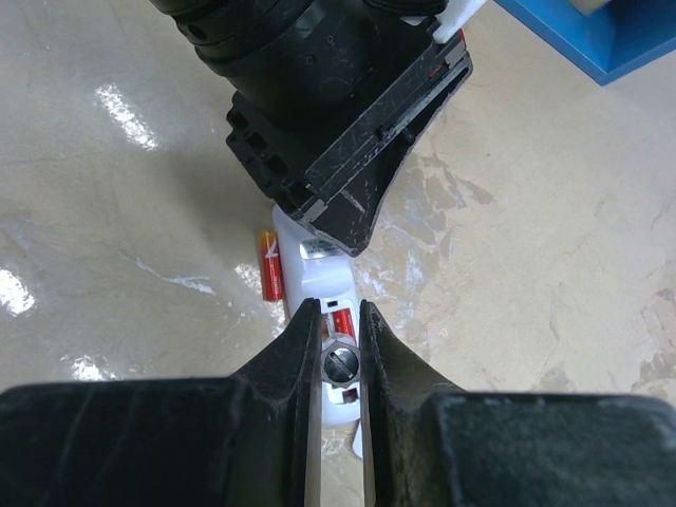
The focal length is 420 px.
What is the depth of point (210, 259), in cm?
24.8
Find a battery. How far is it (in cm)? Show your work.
Position in the image: (273, 287)
Endpoints: (268, 230), (273, 300)
Span in pixels = √((273 − 268)² + (300 − 230)²) = 70 px
Physical span ≈ 4.2 cm
Depth = focal length × physical span ÷ span in pixels = 420 × 4.2 ÷ 70 = 25.2 cm
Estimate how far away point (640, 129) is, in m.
0.421
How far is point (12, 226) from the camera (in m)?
0.212
